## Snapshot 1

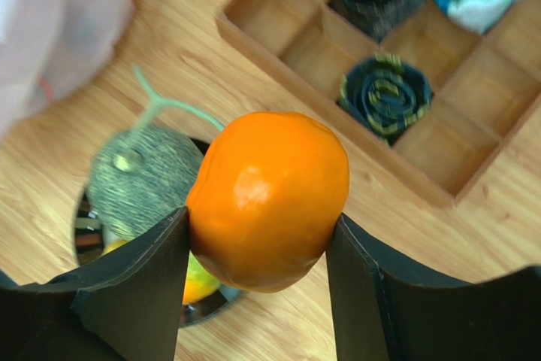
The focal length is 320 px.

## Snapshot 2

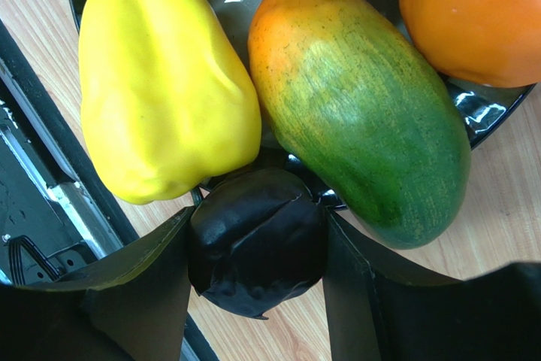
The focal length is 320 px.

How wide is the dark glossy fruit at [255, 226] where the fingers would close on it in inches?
about 2.2 inches
